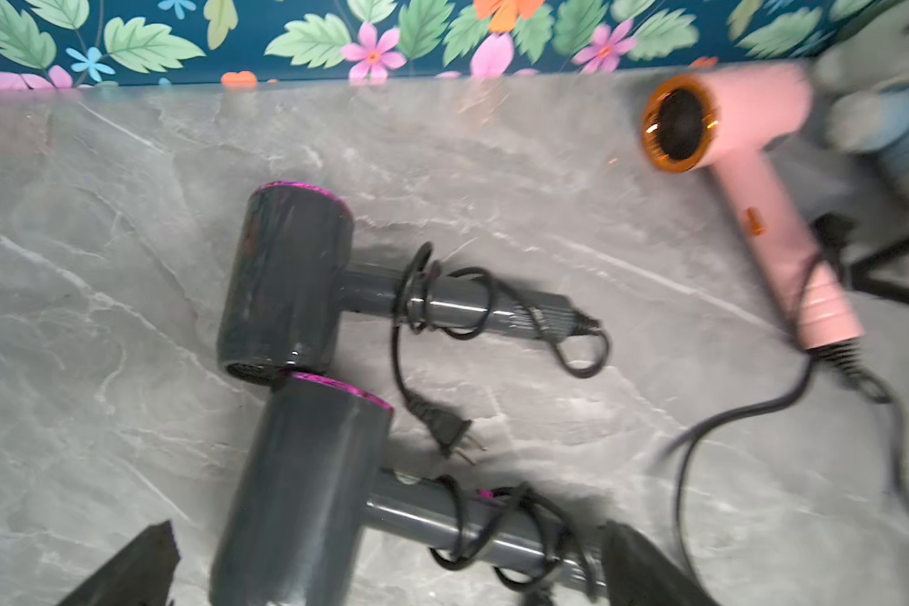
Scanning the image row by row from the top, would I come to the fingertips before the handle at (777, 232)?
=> no
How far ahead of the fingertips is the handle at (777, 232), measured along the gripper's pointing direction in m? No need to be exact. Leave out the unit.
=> 0.27
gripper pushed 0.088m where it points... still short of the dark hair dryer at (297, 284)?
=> yes
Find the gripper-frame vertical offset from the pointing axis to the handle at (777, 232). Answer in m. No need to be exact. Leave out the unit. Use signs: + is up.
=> -0.03
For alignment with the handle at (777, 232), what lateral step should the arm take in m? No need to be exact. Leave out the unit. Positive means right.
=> 0.31
